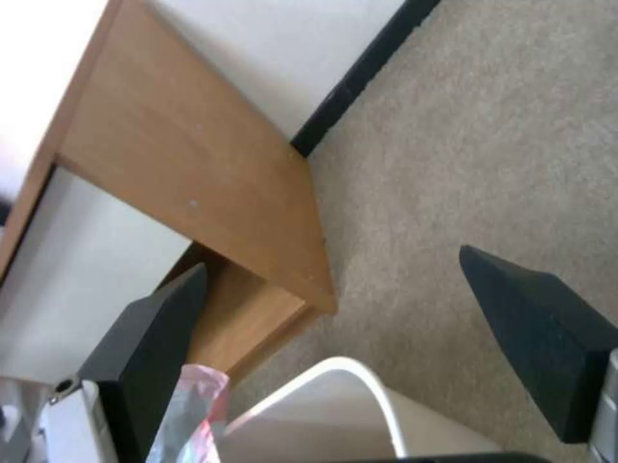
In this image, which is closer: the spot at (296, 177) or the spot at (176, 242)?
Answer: the spot at (176, 242)
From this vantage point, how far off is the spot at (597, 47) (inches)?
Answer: 16.0 in
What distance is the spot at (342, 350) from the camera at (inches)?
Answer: 21.2 in
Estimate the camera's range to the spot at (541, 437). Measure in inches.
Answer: 13.3 in
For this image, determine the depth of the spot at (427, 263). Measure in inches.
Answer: 19.0 in
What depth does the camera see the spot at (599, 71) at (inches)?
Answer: 15.7 in
